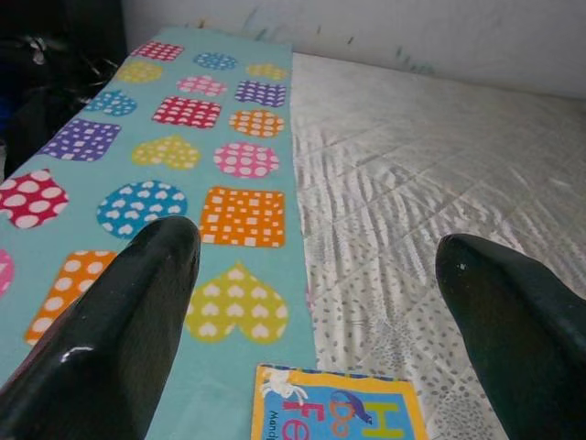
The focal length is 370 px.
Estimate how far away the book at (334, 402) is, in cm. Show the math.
Real span ≈ 17.8 cm
Opposite edges: (255, 402), (418, 402)
Span in pixels = 418 - 255 = 163 px
Depth = focal length × real span / span in pixels = 370 × 17.8 / 163 = 40.4 cm
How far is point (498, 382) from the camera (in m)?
0.075
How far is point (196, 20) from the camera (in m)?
1.245
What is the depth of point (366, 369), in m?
0.431
